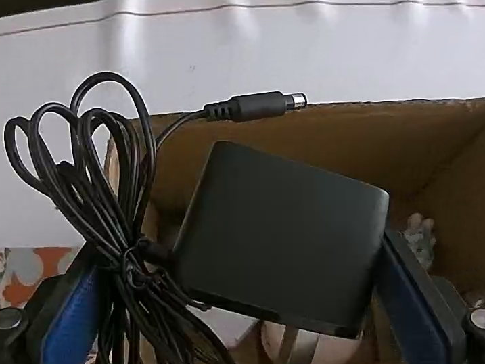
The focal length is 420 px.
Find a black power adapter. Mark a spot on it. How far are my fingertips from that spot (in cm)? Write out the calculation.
Where the fingertips would meet: pixel (244, 237), depth ≈ 13.1 cm
Black power adapter: pixel (277, 238), depth ≈ 10.0 cm
Forward = object depth - fingertip depth = 10.0 - 13.1 = -3.1 cm
Right of the fingertips ≈ 0.8 cm
Down from the fingertips ≈ -0.8 cm
Distance = √(forward² + right² + down²) = √((-3.1)² + 0.8² + (-0.8)²) = 3.3 cm
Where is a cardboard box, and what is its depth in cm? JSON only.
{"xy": [450, 162], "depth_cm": 28.6}
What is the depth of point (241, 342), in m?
0.276
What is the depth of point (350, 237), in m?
0.102
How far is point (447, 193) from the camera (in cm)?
29.6
